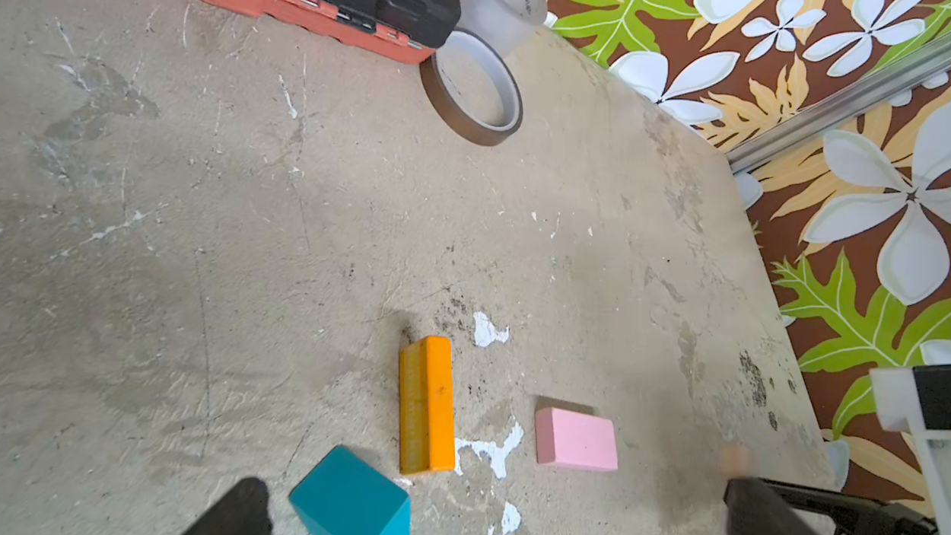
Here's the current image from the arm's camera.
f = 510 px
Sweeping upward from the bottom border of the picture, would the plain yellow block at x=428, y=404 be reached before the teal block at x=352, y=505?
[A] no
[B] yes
[A] no
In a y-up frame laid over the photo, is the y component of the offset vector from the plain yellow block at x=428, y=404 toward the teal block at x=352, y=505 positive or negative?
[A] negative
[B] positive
[A] negative
